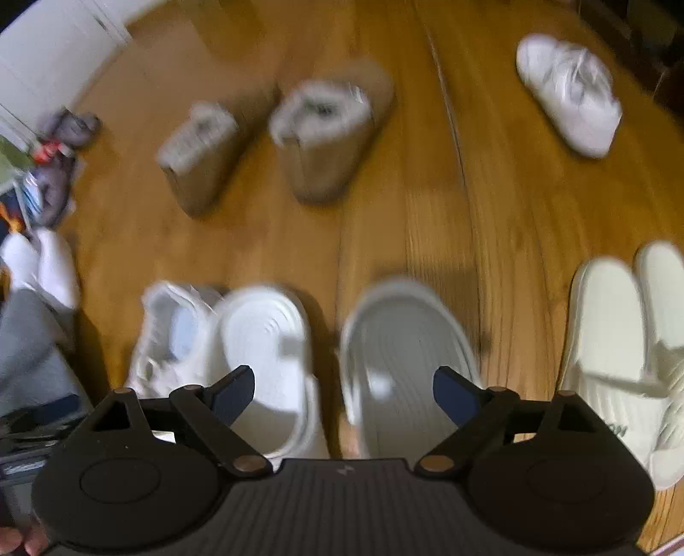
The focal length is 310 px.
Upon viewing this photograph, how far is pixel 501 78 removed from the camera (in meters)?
0.356

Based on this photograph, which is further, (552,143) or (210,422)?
(552,143)

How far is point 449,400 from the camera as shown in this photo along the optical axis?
0.109 metres

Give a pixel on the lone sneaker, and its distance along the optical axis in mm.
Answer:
(569, 94), 245 mm

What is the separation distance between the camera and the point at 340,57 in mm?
436

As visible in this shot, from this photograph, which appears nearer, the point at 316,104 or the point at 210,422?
the point at 210,422

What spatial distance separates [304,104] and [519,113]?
284mm

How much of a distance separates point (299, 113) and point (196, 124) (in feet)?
0.493

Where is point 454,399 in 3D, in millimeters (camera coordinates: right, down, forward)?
(39, 37, 105)

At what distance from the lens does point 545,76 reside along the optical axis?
272 millimetres

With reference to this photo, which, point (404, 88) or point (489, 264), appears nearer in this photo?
point (489, 264)

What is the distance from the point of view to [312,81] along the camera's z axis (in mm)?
429

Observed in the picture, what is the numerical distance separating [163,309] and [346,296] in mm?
190

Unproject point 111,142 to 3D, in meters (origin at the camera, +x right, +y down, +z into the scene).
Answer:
(-0.559, -0.367, 0.547)

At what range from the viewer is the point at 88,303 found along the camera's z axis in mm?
413

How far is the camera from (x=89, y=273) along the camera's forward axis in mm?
430

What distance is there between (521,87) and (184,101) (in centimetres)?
62.0

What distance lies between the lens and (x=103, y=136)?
57.4 centimetres
